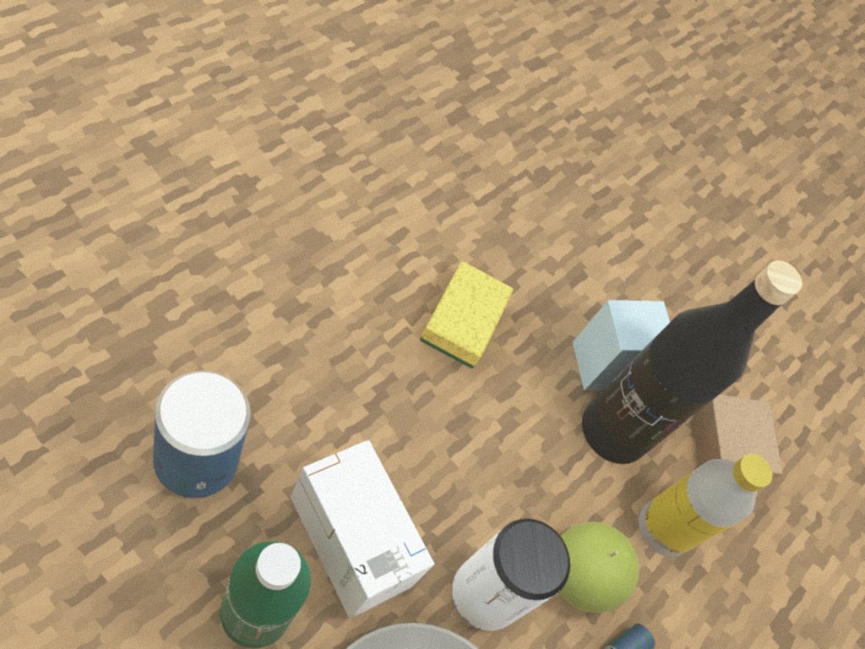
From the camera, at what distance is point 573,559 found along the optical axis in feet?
2.673

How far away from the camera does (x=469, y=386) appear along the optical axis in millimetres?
944

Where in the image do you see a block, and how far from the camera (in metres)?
(617,339), 0.913 metres

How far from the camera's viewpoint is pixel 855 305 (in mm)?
1153

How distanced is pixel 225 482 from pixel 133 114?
1.420 ft

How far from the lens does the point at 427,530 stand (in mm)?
856

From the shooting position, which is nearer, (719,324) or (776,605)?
(719,324)

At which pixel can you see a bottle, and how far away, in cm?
[264,594], 66.7 cm

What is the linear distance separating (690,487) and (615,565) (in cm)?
10.0

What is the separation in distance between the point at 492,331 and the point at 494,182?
22.5 centimetres

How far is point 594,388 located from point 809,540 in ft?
0.893

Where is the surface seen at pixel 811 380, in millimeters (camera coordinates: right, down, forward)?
(438, 65, 1073)

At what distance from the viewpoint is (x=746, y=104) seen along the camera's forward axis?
1289 mm

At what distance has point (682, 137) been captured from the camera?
47.98 inches

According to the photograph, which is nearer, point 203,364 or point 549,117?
point 203,364

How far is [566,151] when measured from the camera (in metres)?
1.147

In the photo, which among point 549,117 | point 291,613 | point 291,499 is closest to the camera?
point 291,613

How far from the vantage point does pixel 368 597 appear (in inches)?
28.93

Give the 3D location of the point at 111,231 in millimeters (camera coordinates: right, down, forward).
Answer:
(-318, -92, 919)
